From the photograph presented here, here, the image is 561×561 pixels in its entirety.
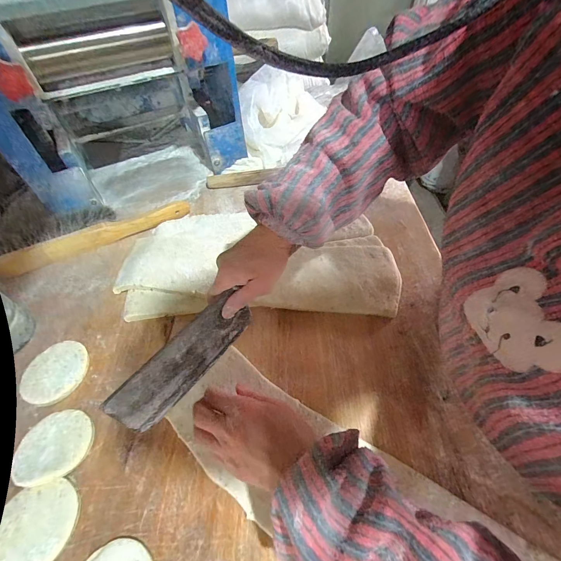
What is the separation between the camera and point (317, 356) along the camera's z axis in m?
0.399

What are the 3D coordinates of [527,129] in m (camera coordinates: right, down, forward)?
(0.154, -0.094, 0.190)

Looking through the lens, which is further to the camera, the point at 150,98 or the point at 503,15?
the point at 150,98

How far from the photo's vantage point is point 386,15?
188.9cm

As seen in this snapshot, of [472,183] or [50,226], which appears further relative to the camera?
[50,226]

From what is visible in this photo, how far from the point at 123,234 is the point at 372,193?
1.409 ft

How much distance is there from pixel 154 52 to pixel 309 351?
53.9cm

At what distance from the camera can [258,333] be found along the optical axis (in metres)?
0.425

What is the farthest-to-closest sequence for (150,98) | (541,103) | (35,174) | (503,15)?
1. (150,98)
2. (35,174)
3. (503,15)
4. (541,103)

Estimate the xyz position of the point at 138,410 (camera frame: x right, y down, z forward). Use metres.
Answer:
(-0.141, 0.129, 0.303)

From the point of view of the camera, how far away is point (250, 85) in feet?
2.216

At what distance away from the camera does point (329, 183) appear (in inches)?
12.45

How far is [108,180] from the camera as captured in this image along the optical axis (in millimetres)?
662

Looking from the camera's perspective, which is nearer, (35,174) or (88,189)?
(35,174)

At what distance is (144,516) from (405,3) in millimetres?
2700

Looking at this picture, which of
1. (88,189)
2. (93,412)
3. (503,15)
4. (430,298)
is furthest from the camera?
(88,189)

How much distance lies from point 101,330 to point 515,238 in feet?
1.593

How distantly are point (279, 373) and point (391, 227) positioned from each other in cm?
33.4

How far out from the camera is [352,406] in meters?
0.357

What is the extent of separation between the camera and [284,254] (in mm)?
327

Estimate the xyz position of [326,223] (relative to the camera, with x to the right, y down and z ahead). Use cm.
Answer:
(4.7, -5.8, 31.4)

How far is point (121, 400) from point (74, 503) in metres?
0.134

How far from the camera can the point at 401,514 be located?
0.188m
